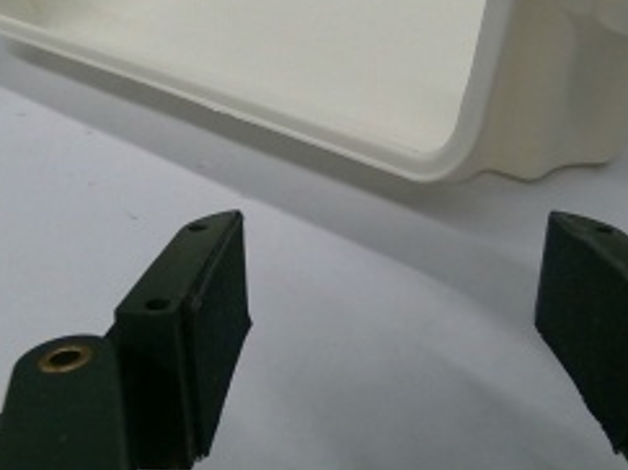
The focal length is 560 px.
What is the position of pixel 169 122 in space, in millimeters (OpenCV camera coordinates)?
(-50, -39, 200)

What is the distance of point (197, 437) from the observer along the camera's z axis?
0.253 ft

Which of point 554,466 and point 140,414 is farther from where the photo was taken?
point 554,466

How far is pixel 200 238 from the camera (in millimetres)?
91

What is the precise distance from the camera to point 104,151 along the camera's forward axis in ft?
0.642

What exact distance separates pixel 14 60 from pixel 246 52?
4.15 inches

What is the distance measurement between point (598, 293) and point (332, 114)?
121mm

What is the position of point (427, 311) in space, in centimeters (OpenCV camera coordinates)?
(2.7, 1.8, 13.3)

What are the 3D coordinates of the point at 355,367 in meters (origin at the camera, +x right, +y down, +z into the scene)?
(0.010, 0.030, 0.127)

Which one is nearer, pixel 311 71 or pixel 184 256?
pixel 184 256

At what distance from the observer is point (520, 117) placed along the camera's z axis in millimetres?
132

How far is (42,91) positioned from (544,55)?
0.192m

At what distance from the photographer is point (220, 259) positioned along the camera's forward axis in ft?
0.286

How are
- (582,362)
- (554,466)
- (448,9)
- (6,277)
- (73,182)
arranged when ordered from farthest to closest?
(448,9) > (73,182) > (6,277) > (554,466) > (582,362)

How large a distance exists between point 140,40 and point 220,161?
0.094m

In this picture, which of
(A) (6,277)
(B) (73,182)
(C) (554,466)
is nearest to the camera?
(C) (554,466)

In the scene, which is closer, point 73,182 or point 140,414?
point 140,414

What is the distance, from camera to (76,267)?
0.533ft

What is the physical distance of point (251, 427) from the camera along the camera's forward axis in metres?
0.122

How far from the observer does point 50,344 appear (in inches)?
2.83

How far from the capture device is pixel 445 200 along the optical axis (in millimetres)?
155

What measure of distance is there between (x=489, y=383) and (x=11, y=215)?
0.152m

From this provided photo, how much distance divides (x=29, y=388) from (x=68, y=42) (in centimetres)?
17.4
